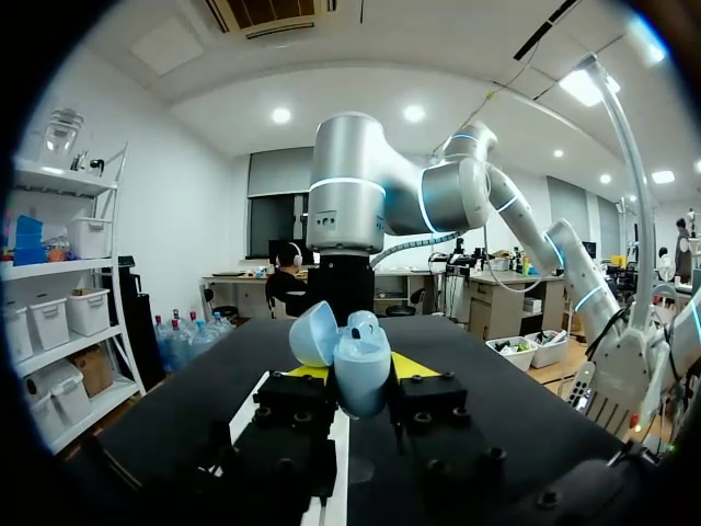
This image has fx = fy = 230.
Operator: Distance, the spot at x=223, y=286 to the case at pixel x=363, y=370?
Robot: 3.27 m
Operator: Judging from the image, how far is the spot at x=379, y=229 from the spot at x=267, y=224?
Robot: 3.23 m
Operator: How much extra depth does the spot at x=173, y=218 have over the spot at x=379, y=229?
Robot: 1.48 m
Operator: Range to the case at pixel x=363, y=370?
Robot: 0.08 m
